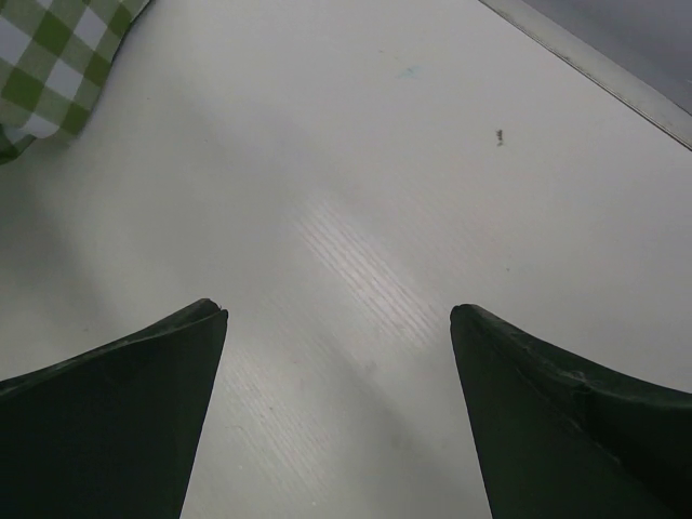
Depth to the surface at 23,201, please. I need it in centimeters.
Approximately 35.3 cm.
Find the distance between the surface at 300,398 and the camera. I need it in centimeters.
Approximately 27.7 cm.
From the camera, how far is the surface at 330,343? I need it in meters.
Approximately 0.280 m.
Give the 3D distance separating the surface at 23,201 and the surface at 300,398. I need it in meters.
Approximately 0.288 m.
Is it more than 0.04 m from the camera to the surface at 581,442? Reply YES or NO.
YES.
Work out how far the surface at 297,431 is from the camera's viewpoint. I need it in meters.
Approximately 0.274 m.
